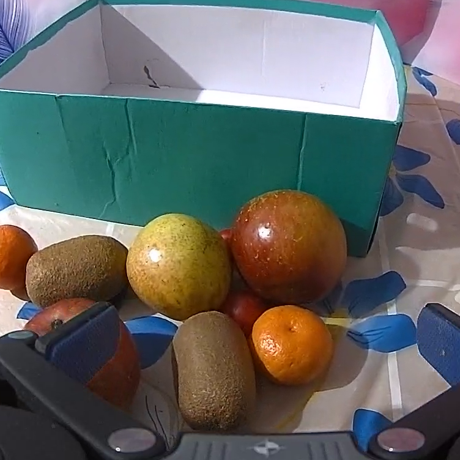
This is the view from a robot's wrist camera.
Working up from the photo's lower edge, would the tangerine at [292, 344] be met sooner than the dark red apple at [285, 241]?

Yes.

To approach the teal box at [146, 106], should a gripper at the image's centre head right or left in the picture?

Left.

